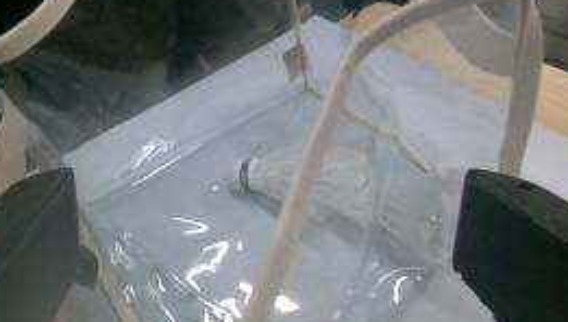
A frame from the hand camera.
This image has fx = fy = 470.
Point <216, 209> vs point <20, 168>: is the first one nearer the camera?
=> No
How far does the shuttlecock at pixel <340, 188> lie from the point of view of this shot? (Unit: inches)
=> 14.0
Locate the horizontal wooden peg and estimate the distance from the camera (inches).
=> Not in frame
